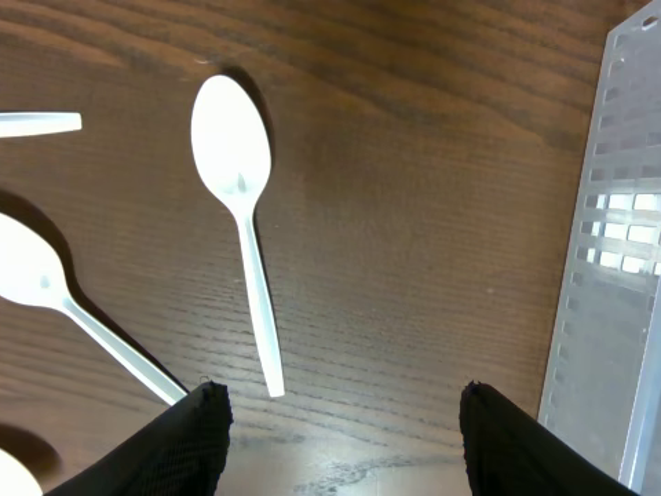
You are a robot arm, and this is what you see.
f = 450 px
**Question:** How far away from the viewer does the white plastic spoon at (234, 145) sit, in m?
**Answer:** 0.225 m.

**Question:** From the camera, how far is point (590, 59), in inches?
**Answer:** 9.1 in.

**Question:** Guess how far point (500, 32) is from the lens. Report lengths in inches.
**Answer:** 9.0 in.

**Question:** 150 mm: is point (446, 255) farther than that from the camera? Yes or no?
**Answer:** Yes.

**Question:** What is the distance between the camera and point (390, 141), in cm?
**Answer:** 23.4 cm.

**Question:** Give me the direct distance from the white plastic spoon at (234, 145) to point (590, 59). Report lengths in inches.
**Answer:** 7.6 in.

